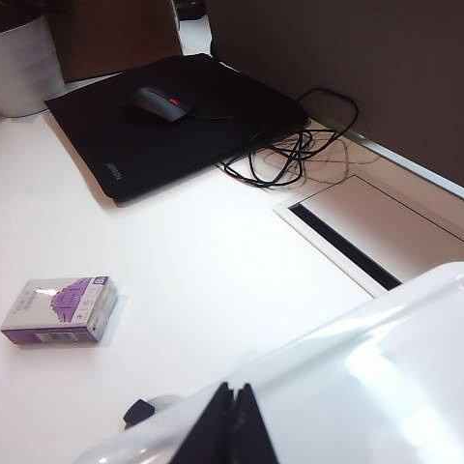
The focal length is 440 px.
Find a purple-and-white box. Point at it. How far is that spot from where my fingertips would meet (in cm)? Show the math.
Where the fingertips would meet: at (237, 401), depth ~ 9.6 cm
Purple-and-white box: at (54, 309), depth ~ 35.7 cm
Ahead = object depth - fingertip depth = 35.7 - 9.6 = 26.1 cm
Right of the fingertips ~ -17.2 cm
Down from the fingertips ~ 2.7 cm
Total distance = sqrt(ahead**2 + right**2 + down**2) = sqrt(26.1**2 + (-17.2)**2 + 2.7**2) = 31.4 cm
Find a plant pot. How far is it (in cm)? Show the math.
Pixel: (12, 65)
Opposite edges: (1, 32), (26, 114)
Size in the image = sqrt((26 - 1)**2 + (114 - 32)**2) = 86 px
Real size ~ 13.3 cm
Depth = focal length * real size / size in the image = 440 * 13.3 / 86 = 68.0 cm
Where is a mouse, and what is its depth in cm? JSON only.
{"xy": [149, 99], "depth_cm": 62.2}
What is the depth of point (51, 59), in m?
0.740
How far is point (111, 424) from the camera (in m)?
0.307
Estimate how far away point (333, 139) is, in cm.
50.3
